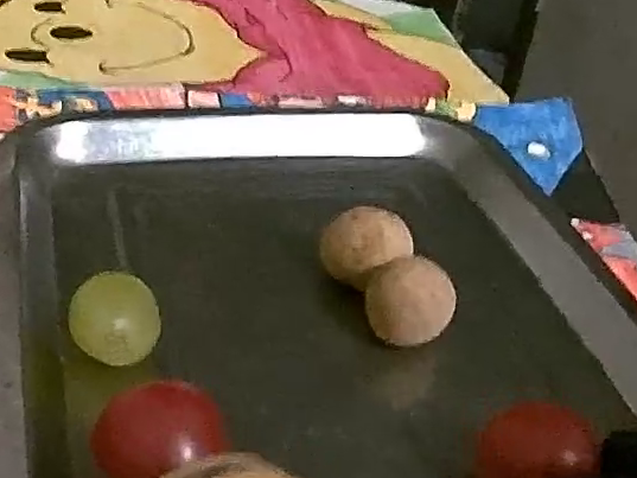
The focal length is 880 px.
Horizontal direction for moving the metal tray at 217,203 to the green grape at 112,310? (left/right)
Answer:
Left.
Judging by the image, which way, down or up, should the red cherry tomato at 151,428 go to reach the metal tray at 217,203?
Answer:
Up.
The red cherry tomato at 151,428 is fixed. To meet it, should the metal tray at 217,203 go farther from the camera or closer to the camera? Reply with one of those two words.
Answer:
Closer.
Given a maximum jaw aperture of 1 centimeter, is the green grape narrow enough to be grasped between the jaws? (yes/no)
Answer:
No.
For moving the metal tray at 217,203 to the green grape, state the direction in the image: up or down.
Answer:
Down.
